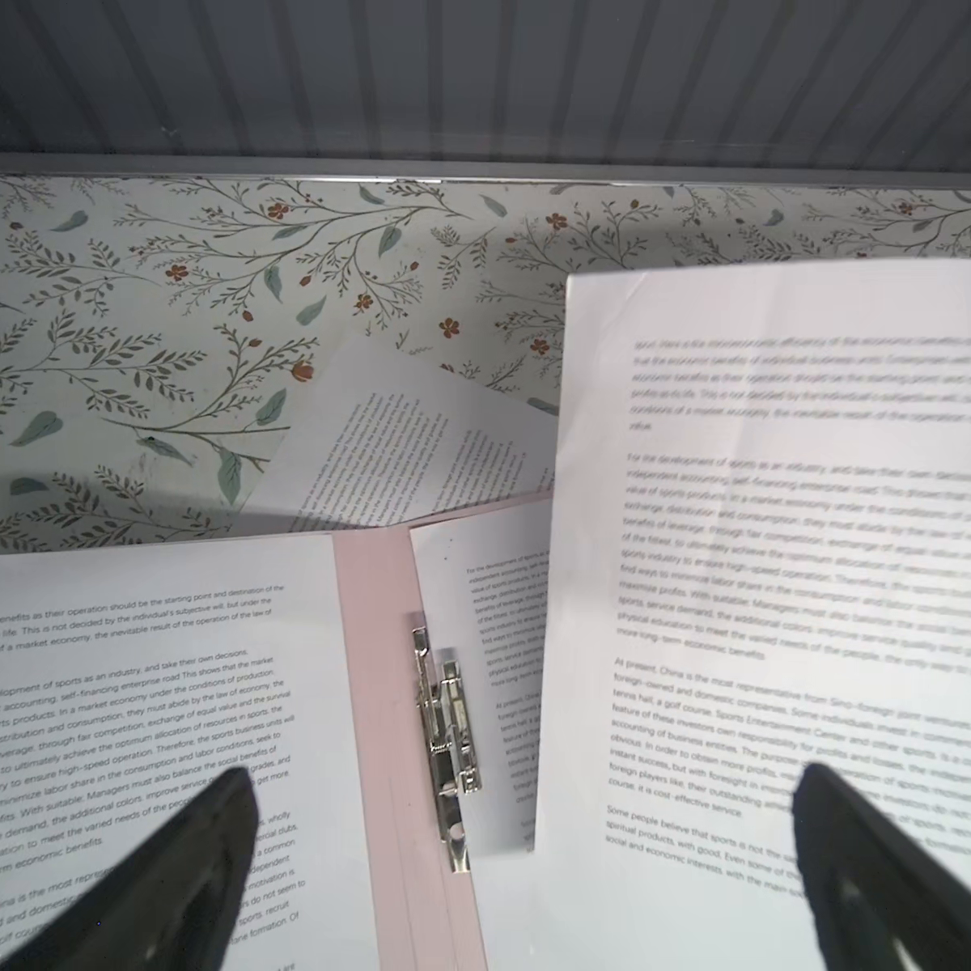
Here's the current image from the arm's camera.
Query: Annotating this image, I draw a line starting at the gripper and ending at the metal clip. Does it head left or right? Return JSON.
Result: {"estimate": "left"}
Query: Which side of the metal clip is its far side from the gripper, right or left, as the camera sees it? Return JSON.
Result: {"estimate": "left"}
